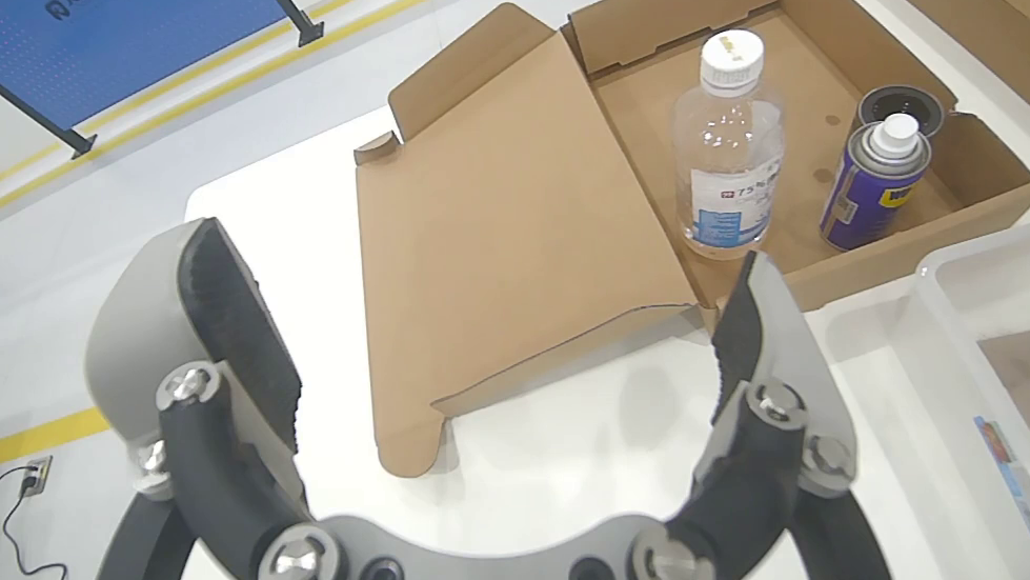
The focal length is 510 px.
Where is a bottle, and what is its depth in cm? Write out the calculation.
Location: (728, 121)
Endpoints: (674, 148), (784, 141)
Size in pixels = √((784 − 674)² + (148 − 141)²) = 110 px
Actual size ≈ 6.1 cm
Depth = focal length × actual size ÷ size in pixels = 510 × 6.1 ÷ 110 = 28.3 cm
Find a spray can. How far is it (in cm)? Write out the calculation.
Location: (887, 159)
Endpoints: (842, 161), (905, 201)
Size in pixels = √((905 − 842)² + (201 − 161)²) = 75 px
Actual size ≈ 4.5 cm
Depth = focal length × actual size ÷ size in pixels = 510 × 4.5 ÷ 75 = 30.6 cm
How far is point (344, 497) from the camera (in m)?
0.39
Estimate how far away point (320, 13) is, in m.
2.45
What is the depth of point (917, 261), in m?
0.32
